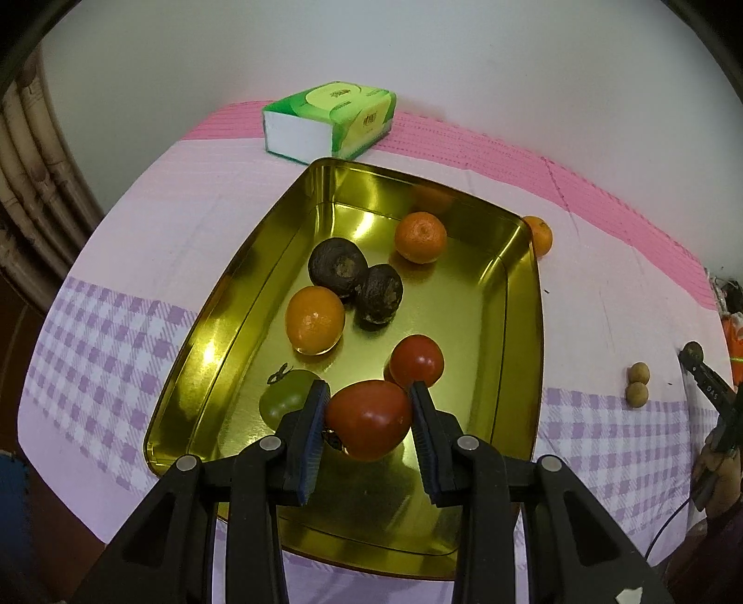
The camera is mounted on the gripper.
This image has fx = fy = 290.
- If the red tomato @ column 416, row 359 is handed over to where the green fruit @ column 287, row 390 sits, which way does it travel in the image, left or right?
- left
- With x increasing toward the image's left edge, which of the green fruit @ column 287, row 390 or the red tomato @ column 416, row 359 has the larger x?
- the green fruit
